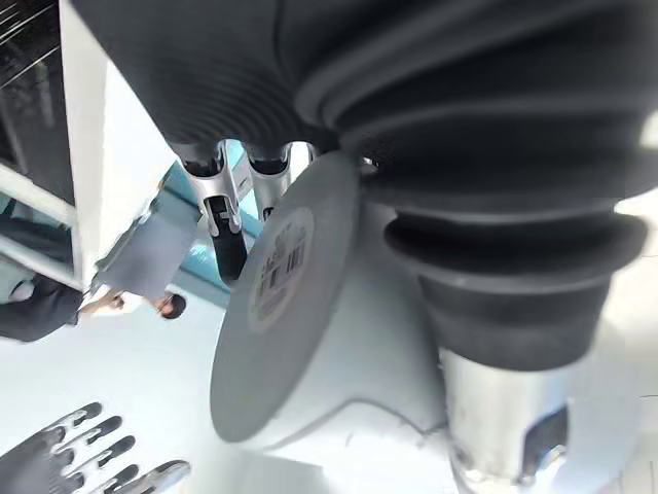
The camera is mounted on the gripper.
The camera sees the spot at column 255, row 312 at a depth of 10.8 centimetres.
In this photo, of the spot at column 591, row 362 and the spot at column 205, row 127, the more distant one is the spot at column 591, row 362.
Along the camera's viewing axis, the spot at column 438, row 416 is 8.0 centimetres out.
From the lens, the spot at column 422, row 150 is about 5.3 centimetres away.
